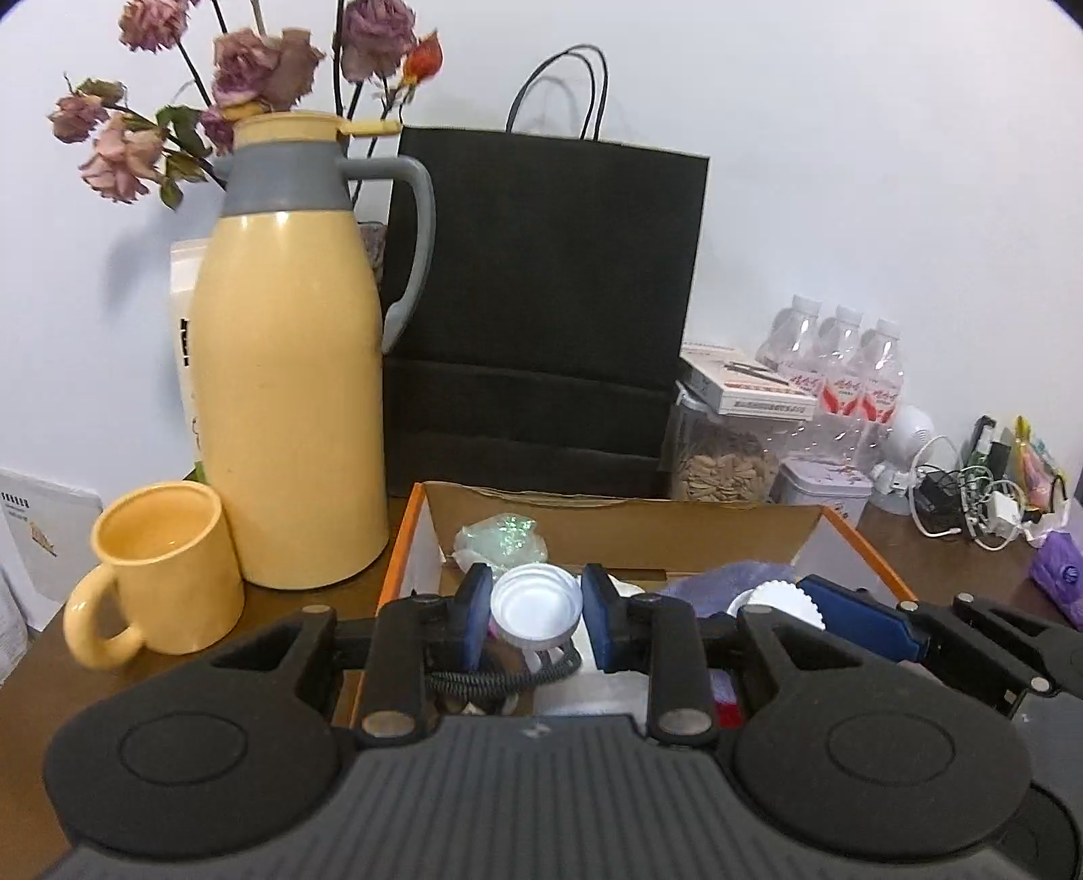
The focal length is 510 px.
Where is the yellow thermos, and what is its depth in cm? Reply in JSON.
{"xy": [290, 379], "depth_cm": 26.7}
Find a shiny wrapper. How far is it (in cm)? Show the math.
Pixel: (504, 535)
Edges: (453, 559), (539, 533)
Apparent span = √((539 - 453)² + (559 - 533)²) = 90 px
Physical span ≈ 5.8 cm
Distance = focal length × physical span / apparent span = 510 × 5.8 / 90 = 32.9 cm
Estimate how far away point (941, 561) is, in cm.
42.6
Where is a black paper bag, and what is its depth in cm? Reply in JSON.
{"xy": [541, 305], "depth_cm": 39.7}
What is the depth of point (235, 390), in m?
0.26
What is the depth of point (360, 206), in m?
0.45
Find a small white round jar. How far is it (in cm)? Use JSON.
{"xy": [535, 608], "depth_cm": 12.8}
